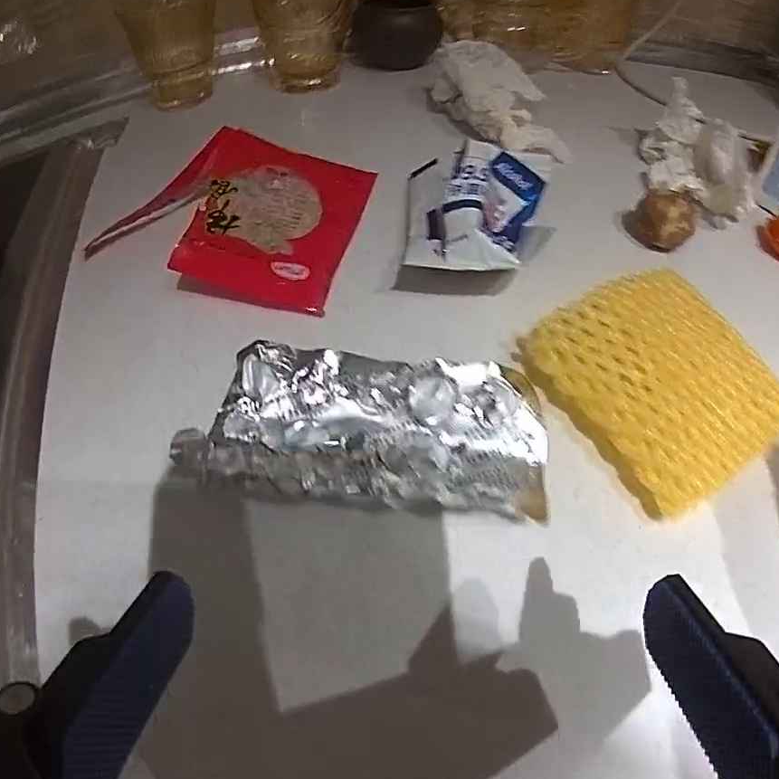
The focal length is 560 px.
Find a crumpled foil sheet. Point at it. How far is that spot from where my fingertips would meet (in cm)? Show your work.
Where the fingertips would meet: at (416, 576), depth ~ 13.1 cm
Crumpled foil sheet: at (375, 440), depth ~ 19.5 cm
Forward = object depth - fingertip depth = 19.5 - 13.1 = 6.4 cm
Right of the fingertips ~ -1.5 cm
Down from the fingertips ~ -3.2 cm
Straight-line distance = sqrt(forward**2 + right**2 + down**2) = sqrt(6.4**2 + (-1.5)**2 + (-3.2)**2) = 7.3 cm
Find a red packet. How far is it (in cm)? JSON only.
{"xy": [266, 213], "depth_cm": 24.4}
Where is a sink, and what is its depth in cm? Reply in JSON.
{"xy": [24, 341], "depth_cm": 20.9}
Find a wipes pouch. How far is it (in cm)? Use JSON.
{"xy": [483, 204], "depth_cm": 21.9}
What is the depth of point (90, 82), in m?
0.328
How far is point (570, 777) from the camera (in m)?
0.138
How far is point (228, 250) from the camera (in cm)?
22.5
